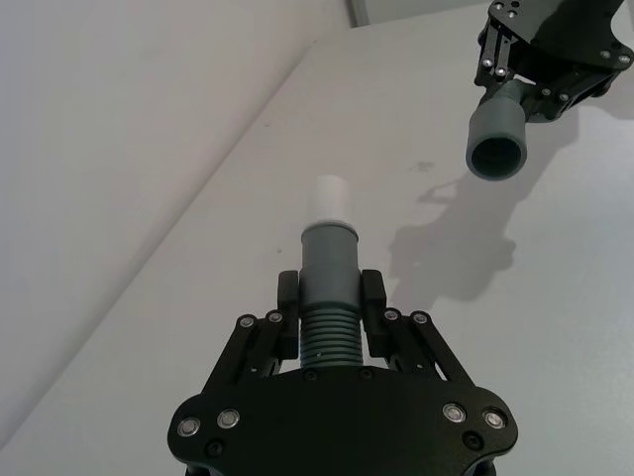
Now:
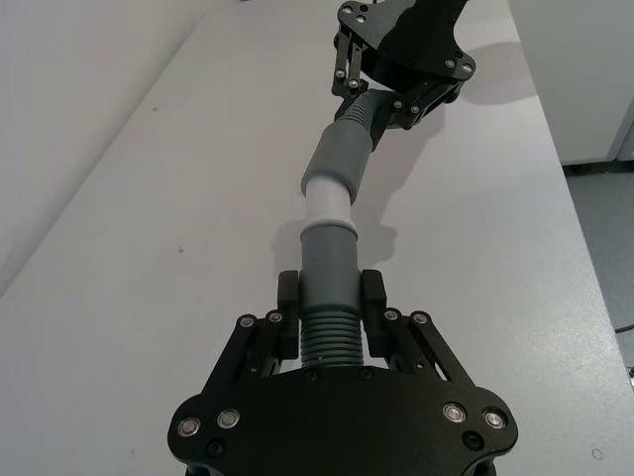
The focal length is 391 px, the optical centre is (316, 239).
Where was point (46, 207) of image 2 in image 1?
[173, 208]
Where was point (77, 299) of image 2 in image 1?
[193, 286]
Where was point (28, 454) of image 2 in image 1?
[151, 403]
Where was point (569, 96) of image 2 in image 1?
out of view
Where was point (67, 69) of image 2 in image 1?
[200, 94]
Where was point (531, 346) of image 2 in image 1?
[613, 379]
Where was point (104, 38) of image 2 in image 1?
[230, 66]
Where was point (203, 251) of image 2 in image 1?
[298, 255]
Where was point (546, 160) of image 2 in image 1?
out of view
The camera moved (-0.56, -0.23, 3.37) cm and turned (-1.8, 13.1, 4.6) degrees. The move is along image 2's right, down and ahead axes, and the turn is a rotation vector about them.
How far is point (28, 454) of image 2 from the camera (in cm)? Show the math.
In image 1: (151, 403)
Lens distortion: small
Corrected for the turn = (151, 403) rotated by (1.8, -13.1, -4.6) degrees = (52, 427)
Parallax in y = 427 - 454 = -27 px
Pixels from centre = 427 - 239 = 188 px
Depth = (focal length * move down - pixels from centre * move ahead) / parallax = (391 * (-0.23) - 188 * 3.37) / (-27) = (-89.93 - 633.56) / (-27) = -723.49 / (-27) = 26.8 cm
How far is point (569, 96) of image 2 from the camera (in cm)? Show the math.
In image 1: out of view, so can't triangulate
Depth by eye: about 111.7 cm
